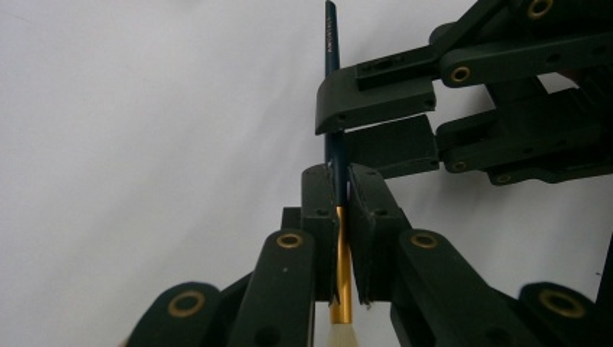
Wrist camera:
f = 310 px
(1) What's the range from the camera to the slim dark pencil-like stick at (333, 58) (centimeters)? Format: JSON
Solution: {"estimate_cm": 11.7}
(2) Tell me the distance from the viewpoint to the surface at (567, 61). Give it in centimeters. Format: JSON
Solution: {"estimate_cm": 9.0}
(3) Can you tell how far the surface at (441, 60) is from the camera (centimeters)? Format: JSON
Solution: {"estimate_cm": 8.6}
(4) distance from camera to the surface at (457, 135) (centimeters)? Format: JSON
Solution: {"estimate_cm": 12.9}
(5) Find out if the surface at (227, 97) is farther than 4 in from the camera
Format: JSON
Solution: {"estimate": true}
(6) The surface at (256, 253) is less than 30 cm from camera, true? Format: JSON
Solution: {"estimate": true}
